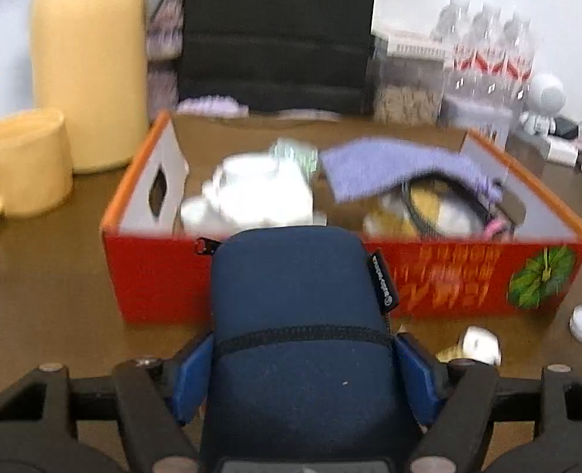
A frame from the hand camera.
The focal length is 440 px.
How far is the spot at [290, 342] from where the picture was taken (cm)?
Roughly 11.9 centimetres from the viewpoint.

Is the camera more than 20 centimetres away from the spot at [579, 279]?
yes

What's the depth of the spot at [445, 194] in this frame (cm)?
Maybe 33.9 centimetres.

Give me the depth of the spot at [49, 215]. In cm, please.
Approximately 37.1 centimetres.

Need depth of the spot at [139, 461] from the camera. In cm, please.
It's roughly 6.1 centimetres from the lens.

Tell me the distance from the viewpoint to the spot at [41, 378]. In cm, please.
Estimated at 8.3 centimetres.

